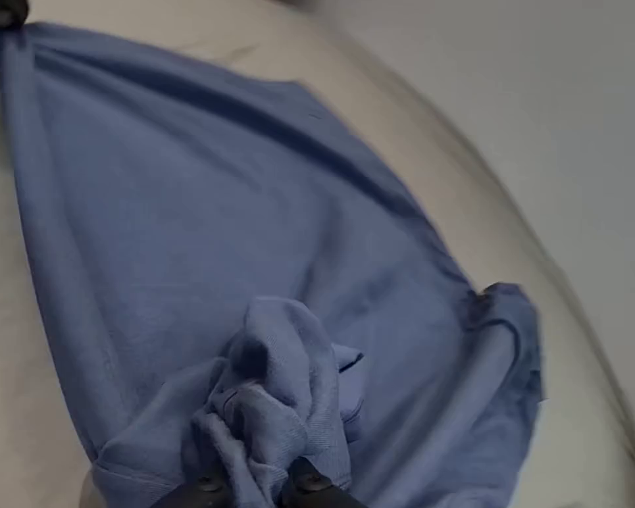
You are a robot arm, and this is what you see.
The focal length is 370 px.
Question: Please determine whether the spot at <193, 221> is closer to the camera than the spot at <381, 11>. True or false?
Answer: true

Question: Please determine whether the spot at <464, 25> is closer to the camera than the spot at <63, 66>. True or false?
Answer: false

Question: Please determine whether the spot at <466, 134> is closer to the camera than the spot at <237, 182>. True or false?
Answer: false

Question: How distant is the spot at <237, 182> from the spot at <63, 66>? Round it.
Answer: 20 cm

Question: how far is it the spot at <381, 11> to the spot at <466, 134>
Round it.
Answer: 63 cm

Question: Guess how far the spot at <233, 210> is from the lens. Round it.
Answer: 26 cm

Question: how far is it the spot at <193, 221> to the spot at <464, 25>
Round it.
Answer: 140 cm

